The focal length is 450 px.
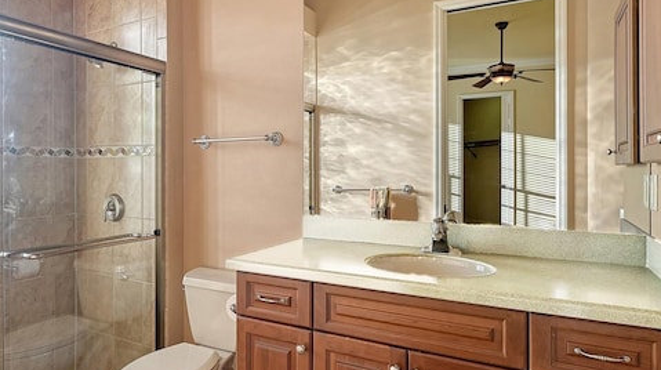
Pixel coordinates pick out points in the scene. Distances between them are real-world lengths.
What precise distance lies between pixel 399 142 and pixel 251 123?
30.5 inches

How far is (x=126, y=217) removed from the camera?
2.28m

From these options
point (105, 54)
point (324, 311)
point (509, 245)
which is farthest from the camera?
point (105, 54)

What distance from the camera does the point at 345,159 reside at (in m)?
2.02

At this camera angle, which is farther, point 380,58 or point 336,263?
point 380,58

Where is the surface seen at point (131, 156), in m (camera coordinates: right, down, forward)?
(-1.03, -0.15, 2.28)

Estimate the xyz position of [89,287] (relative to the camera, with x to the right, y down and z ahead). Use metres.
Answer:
(-1.21, 0.52, 2.21)

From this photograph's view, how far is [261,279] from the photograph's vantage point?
60.9 inches

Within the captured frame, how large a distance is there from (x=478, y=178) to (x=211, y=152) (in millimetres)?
1349

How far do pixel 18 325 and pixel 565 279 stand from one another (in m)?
2.24

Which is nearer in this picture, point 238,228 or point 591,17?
point 591,17

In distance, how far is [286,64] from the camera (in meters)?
2.13

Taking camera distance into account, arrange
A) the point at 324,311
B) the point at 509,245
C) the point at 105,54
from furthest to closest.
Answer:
1. the point at 105,54
2. the point at 509,245
3. the point at 324,311

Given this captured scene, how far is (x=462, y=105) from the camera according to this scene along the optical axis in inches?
70.0

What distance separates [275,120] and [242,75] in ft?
1.03

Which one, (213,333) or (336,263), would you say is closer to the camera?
(336,263)

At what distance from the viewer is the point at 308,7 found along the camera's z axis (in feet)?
6.82

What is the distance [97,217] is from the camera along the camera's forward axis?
2.21m

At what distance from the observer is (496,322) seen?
121 cm

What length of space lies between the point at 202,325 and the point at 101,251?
25.2 inches

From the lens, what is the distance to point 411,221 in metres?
1.88

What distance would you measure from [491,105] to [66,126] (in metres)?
1.94

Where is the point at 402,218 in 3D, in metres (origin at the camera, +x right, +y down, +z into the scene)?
(0.30, 0.14, 1.90)
